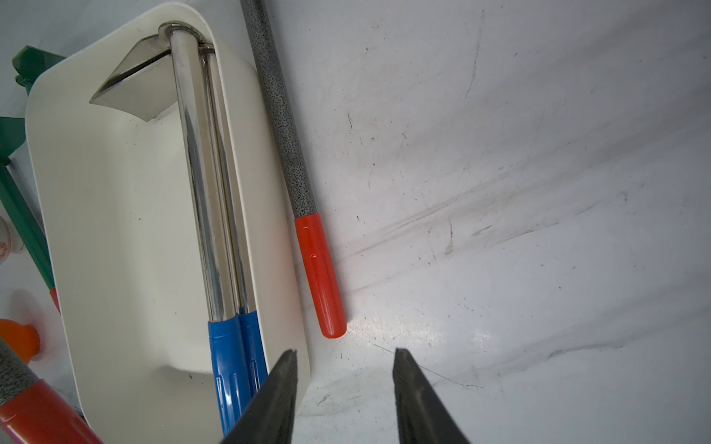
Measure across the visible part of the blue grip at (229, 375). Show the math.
Actual size ≈ 2.7 cm
Opposite edges: (214, 378), (247, 373)
Apparent size = √((247 - 214)² + (378 - 373)²) = 33 px
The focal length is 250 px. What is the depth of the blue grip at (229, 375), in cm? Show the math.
Distance = focal length × actual size / apparent size = 250 × 2.7 / 33 = 20.5 cm
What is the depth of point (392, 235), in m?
0.230
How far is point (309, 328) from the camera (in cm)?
26.3
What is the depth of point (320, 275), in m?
0.231
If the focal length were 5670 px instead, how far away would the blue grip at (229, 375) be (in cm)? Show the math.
Distance = focal length × actual size / apparent size = 5670 × 2.7 / 33 = 463.9 cm
